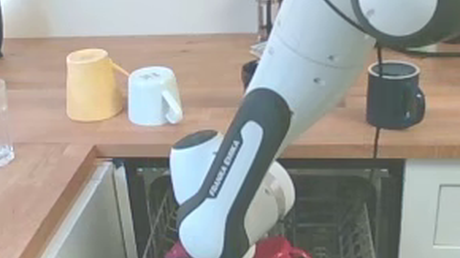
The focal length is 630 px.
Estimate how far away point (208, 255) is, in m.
0.76
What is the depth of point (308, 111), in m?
0.69
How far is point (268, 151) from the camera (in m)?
0.69
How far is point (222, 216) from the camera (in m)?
0.74
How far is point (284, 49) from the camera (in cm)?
68.5
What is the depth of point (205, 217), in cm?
75.4
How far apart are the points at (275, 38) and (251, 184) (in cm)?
16.6
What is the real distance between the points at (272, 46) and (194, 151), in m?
0.22
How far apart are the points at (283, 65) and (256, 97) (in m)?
0.04
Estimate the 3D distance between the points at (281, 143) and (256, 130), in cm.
3.1
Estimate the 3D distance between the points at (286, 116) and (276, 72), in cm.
5.1
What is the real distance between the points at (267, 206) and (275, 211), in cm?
2.0
